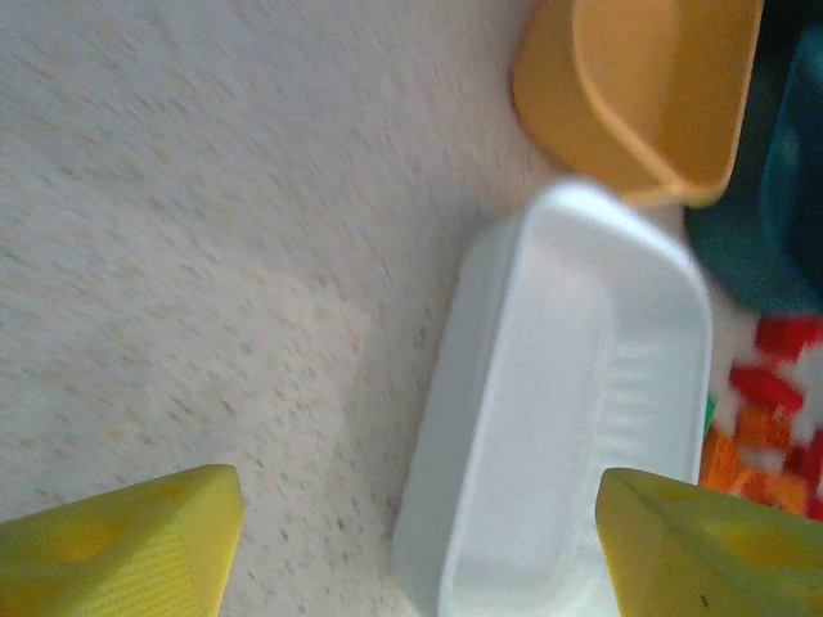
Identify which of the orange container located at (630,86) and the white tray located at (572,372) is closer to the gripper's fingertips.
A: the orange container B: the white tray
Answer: B: the white tray
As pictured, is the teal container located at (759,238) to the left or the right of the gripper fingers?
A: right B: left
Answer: A: right
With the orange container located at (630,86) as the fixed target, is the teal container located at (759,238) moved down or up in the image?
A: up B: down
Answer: A: up
